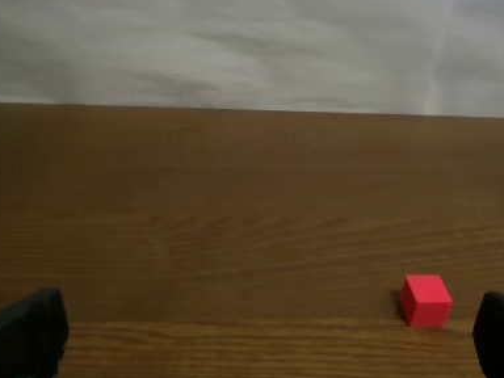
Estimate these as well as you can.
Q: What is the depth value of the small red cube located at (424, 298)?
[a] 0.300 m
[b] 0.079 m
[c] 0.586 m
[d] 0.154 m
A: [a] 0.300 m
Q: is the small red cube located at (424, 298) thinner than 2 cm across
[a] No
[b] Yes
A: [a] No
